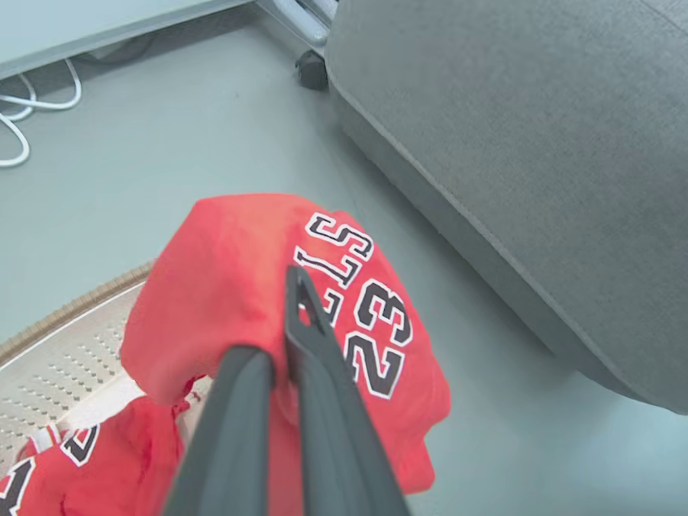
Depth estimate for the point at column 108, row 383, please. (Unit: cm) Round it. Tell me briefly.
33 cm, roughly.
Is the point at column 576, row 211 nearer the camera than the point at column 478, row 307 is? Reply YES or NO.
YES
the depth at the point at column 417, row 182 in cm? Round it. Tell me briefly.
Depth: 46 cm.
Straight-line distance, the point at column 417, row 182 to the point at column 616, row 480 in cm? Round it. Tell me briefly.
42 cm
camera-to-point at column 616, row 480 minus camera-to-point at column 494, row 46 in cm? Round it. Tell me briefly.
About 15 cm further away.
